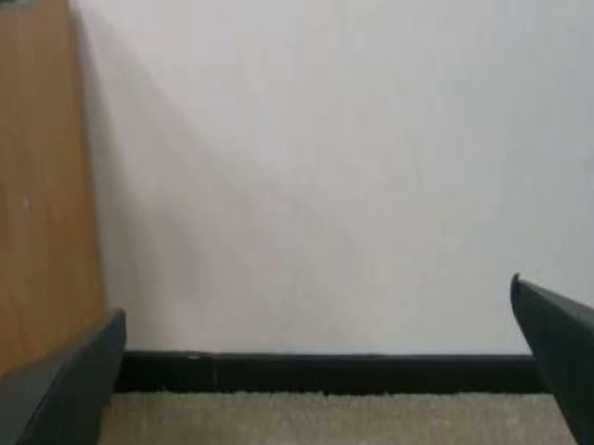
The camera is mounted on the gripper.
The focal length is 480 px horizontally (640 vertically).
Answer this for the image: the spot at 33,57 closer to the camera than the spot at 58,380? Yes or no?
no
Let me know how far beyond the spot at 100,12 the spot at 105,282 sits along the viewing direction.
approx. 8.9 cm
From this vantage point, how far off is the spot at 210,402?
approx. 69.9 cm
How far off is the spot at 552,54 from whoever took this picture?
approx. 61.1 cm
